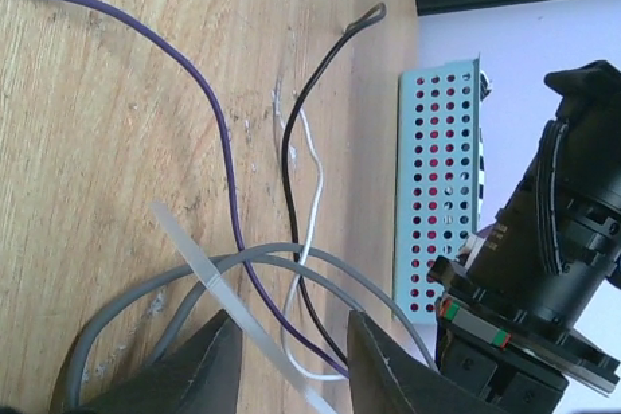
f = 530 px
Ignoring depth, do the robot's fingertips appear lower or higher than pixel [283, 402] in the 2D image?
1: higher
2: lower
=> 1
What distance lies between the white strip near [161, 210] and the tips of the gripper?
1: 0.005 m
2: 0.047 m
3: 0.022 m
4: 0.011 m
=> 2
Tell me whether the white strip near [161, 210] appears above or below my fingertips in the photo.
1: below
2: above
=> 2
